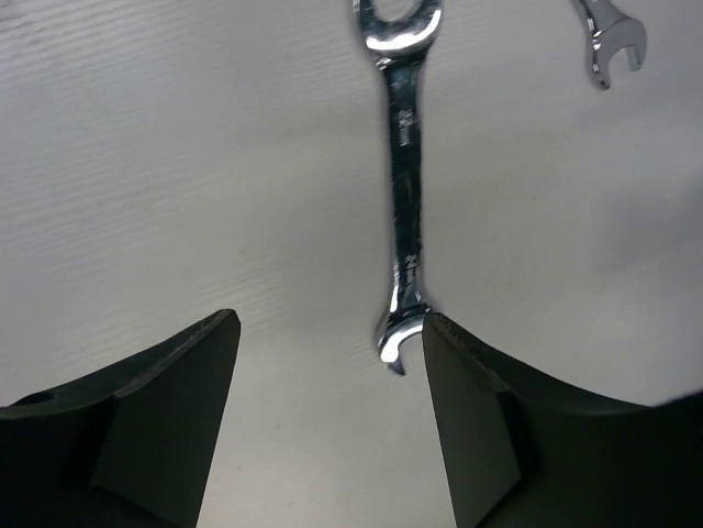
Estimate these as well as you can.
Question: Checking alignment with the silver wrench at (399,44): does the arm go left or right?
Answer: Right

Question: Distance from the jaw tips to the silver wrench at (399,44) along the approach axis?
Answer: 13.1 centimeters

Question: Hey, is the small wrench at (613,32) within 50 centimeters of your fingertips right now? Answer yes or no.
Answer: Yes

